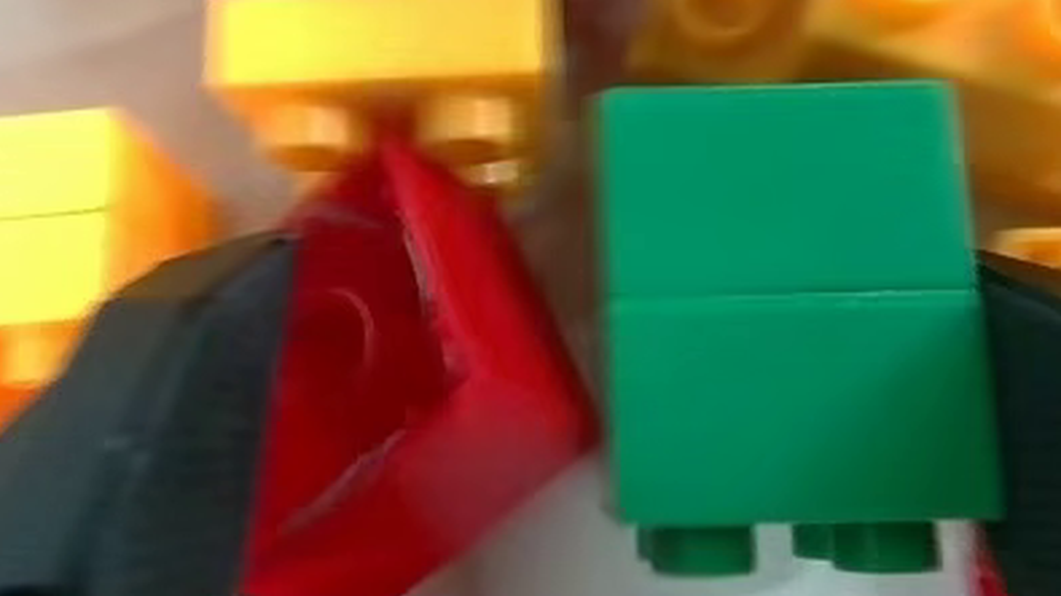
The span of the green block at (740,191) along its longest direction is 1.2 in.
Measured across, the green block at (740,191) comes to 0.7 in.
Along the camera's viewing axis, the green block at (740,191) is 3.7 in out.
